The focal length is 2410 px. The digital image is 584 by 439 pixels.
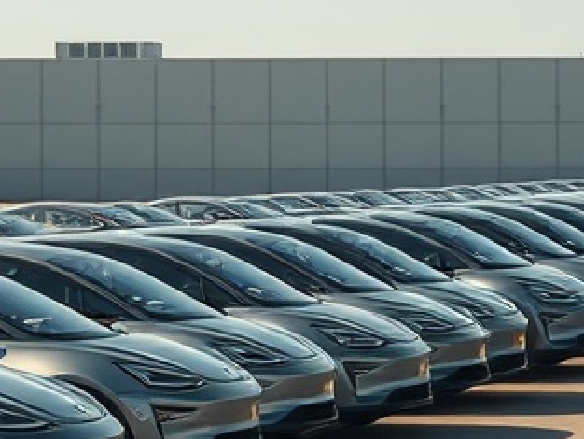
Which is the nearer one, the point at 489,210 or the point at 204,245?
the point at 204,245

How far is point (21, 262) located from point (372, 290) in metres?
3.88

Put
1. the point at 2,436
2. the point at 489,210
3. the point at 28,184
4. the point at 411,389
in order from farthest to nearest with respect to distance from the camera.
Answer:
the point at 28,184, the point at 489,210, the point at 411,389, the point at 2,436

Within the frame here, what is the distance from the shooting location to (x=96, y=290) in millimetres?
15938

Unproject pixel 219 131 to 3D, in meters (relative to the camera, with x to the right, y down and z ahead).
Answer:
(-2.41, -2.90, 80.02)

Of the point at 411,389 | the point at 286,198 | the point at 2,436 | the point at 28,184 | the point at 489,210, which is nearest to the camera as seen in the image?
the point at 2,436

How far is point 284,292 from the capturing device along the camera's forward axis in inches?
704

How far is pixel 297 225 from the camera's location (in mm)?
21342

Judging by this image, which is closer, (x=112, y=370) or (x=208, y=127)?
(x=112, y=370)

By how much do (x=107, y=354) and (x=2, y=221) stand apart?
13785 mm

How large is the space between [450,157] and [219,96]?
792cm

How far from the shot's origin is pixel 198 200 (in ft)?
110

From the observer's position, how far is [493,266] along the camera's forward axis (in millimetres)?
22113

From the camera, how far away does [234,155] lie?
262 ft

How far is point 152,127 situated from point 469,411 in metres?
61.4

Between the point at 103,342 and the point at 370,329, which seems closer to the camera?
the point at 103,342

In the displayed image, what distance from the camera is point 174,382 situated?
14.0 meters

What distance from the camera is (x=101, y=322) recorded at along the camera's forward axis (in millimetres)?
15648

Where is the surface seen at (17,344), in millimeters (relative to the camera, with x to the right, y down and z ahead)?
(-1625, 741, 14299)

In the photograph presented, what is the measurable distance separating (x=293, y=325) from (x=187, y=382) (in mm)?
3016

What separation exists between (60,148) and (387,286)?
60634 mm

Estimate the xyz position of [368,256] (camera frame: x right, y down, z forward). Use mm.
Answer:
(655, 319, 20635)

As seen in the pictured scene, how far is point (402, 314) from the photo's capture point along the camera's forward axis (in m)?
18.4
